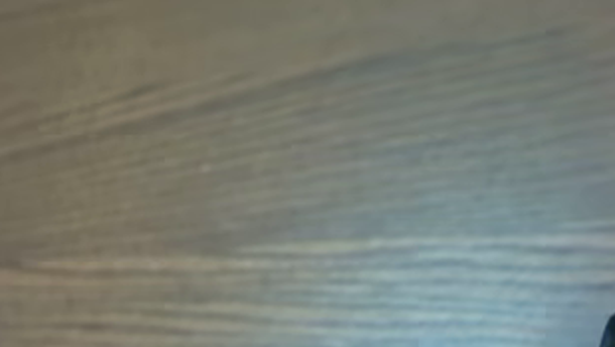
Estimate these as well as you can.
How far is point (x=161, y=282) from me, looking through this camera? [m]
0.380 m

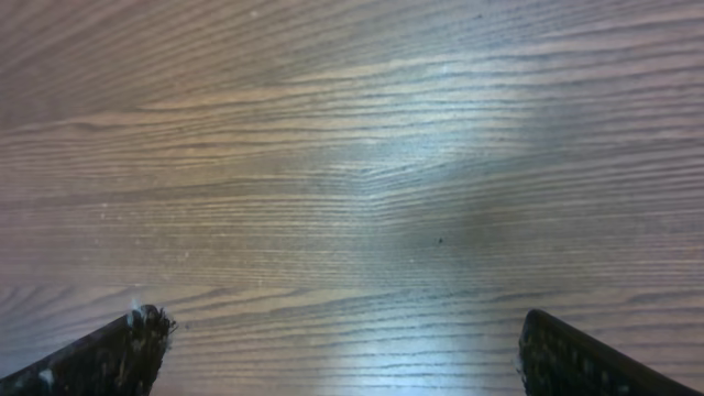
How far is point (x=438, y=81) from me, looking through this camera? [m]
0.241 m

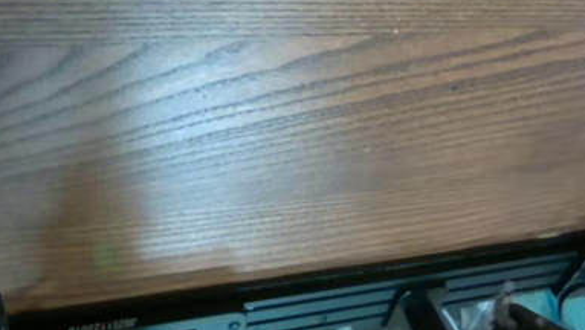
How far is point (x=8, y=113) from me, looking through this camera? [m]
0.234 m

